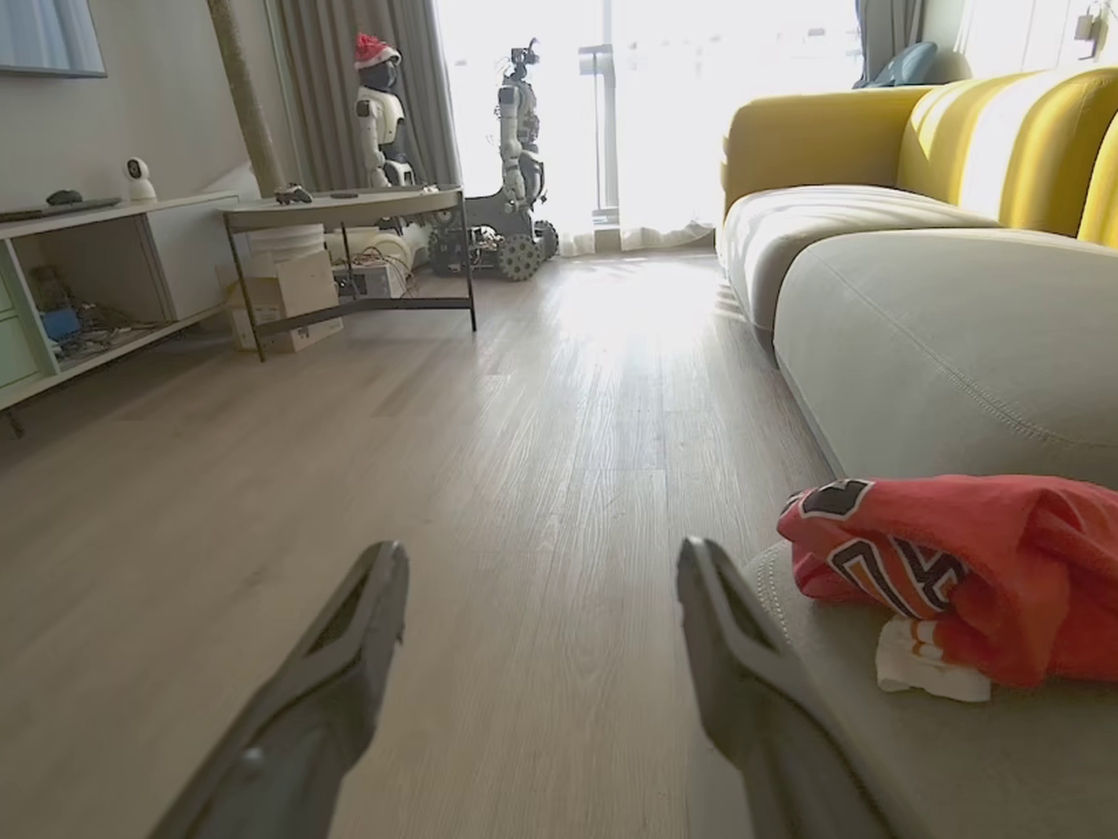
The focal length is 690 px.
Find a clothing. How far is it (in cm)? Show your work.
Location: (1029, 563)
Endpoints: (989, 676), (992, 476)
Size in the image = sqrt((992 - 989)^2 + (676 - 476)^2) = 200 px
Physical size: about 8.4 cm
Distance = focal length * physical size / size in the image = 690 * 8.4 / 200 = 29.0 cm
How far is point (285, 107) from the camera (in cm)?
344.7
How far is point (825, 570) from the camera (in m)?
0.369
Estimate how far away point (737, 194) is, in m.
2.718
